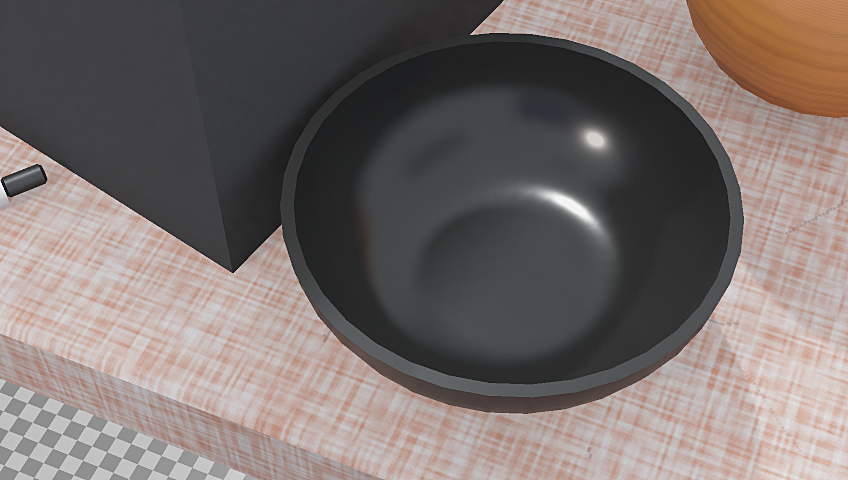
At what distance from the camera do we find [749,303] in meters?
0.330

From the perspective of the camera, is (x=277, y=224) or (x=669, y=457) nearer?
(x=669, y=457)

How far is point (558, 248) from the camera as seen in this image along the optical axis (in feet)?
1.100

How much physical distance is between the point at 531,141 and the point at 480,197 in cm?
1.9

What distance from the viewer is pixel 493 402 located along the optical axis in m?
0.279

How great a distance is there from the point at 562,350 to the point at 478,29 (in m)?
0.111

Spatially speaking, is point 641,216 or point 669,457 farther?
point 641,216

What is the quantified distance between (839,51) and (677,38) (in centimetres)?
6.9

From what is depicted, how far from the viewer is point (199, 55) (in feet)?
0.912

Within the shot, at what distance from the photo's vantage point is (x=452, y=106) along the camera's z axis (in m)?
0.344

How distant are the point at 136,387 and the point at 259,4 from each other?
96mm

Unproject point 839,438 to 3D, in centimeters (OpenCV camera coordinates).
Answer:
(9.4, 4.5, 30.8)

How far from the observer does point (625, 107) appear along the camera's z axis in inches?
13.22

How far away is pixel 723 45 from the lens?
34.1 cm

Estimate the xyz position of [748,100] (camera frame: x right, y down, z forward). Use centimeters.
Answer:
(8.8, -3.8, 37.0)

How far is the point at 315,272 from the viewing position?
308mm

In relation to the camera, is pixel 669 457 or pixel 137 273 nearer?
pixel 669 457
